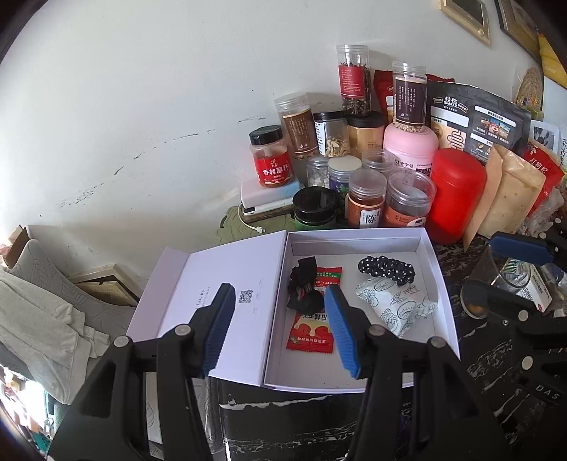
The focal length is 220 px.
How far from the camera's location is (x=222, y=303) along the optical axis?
0.314 ft

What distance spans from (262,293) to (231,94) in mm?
347

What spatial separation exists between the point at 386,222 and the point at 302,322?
21.5 centimetres

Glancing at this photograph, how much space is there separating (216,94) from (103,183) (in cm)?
35.4

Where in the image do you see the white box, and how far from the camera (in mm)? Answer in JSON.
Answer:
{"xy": [358, 239], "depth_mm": 332}

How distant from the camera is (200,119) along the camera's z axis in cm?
36.6

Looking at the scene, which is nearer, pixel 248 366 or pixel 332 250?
pixel 248 366

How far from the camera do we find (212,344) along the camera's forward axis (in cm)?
7.5

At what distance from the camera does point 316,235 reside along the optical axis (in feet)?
1.11

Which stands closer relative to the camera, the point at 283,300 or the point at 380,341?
the point at 380,341

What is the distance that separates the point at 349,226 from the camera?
35.9 centimetres

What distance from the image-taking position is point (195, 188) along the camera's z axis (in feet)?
1.52

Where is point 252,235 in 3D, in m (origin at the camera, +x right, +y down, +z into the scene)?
(-0.055, 0.014, 0.431)

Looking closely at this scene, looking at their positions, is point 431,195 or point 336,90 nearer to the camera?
point 431,195

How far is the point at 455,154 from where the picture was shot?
0.859 feet

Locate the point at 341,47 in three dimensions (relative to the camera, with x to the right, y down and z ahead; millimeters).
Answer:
(107, -317, 272)

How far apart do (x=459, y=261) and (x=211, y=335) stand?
0.41 m

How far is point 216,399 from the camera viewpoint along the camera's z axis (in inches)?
8.79

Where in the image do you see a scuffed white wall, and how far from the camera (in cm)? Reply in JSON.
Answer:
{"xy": [142, 106], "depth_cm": 31.9}
